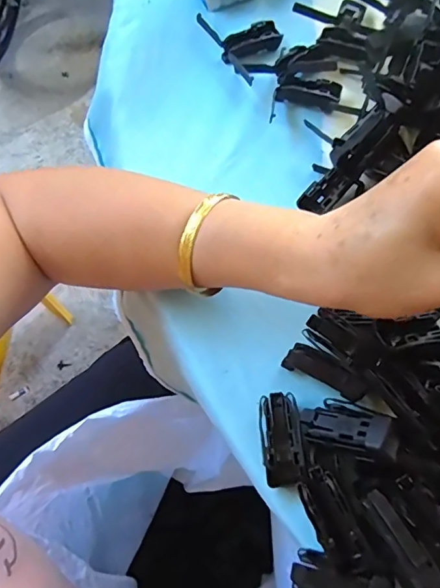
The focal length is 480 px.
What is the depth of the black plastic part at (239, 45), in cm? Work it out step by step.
Endpoints: (198, 13), (251, 85)
Physical size ~ 6.9 cm
Size in pixels = sqrt((251 - 198)**2 + (85 - 13)**2) = 89 px
Distance from the camera = focal length * physical size / size in pixels = 480 * 6.9 / 89 = 37.2 cm
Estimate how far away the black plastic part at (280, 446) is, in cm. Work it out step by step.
Endpoints: (276, 393), (286, 487)
Physical size ~ 5.0 cm
Size in pixels = sqrt((286 - 276)**2 + (487 - 393)**2) = 95 px
Distance from the camera = focal length * physical size / size in pixels = 480 * 5.0 / 95 = 25.3 cm
